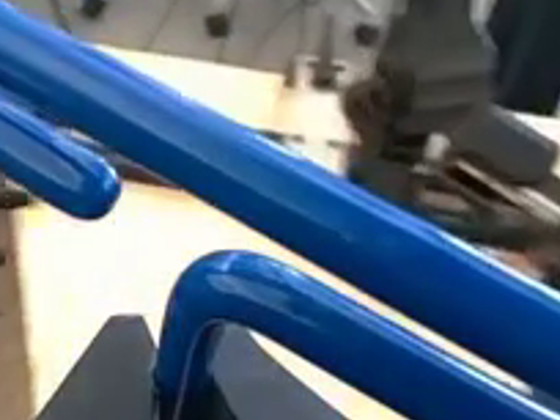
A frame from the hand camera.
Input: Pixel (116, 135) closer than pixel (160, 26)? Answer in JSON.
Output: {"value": true}
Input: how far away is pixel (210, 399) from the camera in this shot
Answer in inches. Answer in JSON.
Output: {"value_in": 3.4}
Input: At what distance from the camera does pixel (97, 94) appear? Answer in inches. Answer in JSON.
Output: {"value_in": 3.0}
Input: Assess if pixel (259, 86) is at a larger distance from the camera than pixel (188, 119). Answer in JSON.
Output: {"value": true}
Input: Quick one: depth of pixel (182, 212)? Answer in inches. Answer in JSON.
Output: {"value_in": 28.5}
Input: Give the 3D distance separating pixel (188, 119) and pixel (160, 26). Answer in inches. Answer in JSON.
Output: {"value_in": 88.9}
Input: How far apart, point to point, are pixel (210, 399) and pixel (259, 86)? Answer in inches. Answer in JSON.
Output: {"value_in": 30.1}
